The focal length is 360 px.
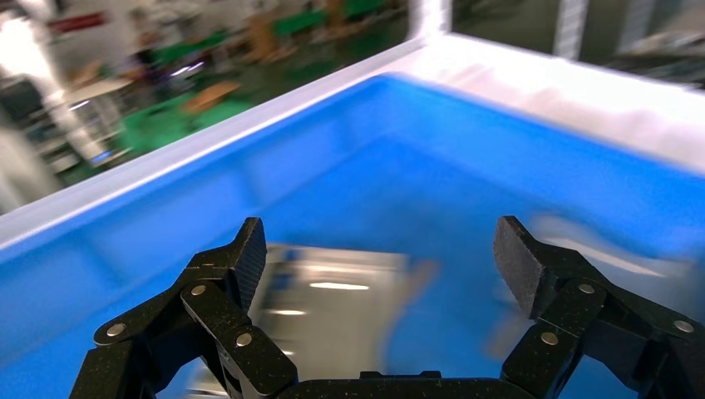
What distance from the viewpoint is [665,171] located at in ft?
0.961
